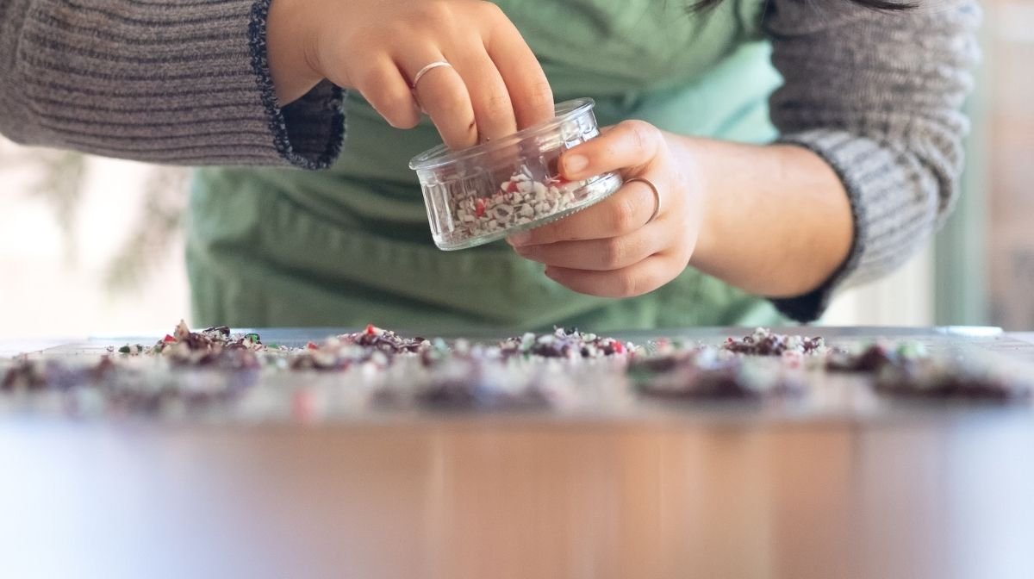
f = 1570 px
Which is farther from the spot the photo was taken from, the clear plastic container at <508, 181> or the ribbed sleeve cuff at <868, 214>? Format: JSON
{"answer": "ribbed sleeve cuff"}
Edge to edge, how wide is the ribbed sleeve cuff at <868, 214>? I need it in millimetres. A rough figure will do. Format: JSON
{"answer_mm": 93}
Where along the depth axis is the container rim at <511, 140>, counting from the camera? I need it in millimetres. A rough figure will do. Format: JSON
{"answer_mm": 624}
